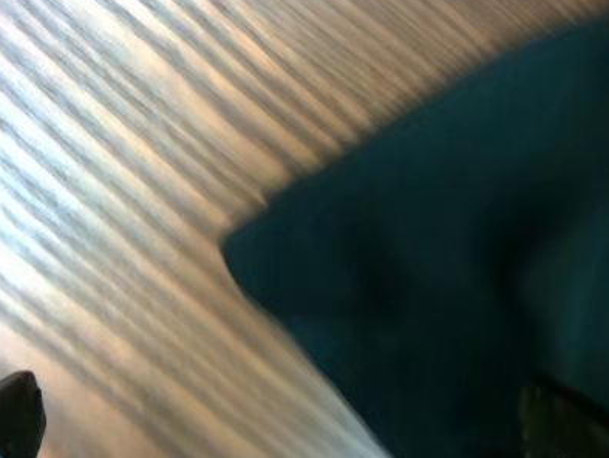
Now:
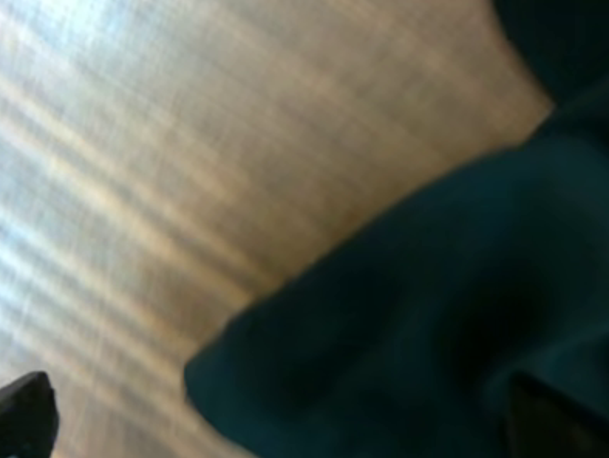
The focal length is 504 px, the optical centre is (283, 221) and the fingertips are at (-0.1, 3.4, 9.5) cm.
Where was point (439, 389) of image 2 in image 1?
[473, 284]
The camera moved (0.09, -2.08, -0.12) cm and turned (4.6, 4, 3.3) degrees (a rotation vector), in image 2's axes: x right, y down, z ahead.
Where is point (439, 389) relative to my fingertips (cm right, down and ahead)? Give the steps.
Same point in image 1: (473, 284)
Lens distortion: small
Without the rotation = (473, 284) rotated by (-4.6, -4, -3.3) degrees = (440, 314)
Shift in y = 314 − 389 = -75 px
Pixels from centre = 314 − 221 = 93 px
Depth = (focal length × move down − pixels from centre × move ahead) / shift = (504 × (-2.08) − 93 × (-0.12)) / (-75) = (-1048.32 − (-11.16)) / (-75) = -1037.16 / (-75) = 13.8 cm
Right of the camera = (x − centre x) × depth / focal length = (439 − 283) × 13.8 / 504 = 4.3 cm
Down from the camera = (y − centre y) × depth / focal length = (389 − 221) × 13.8 / 504 = 4.6 cm
From the fingertips = (right, down, depth) − fingertips = (4.3, 4.6, 13.8) − (-0.1, 3.4, 9.5) = (4.4, 1.2, 4.3) cm
Would closing now pinch that exact spot? no
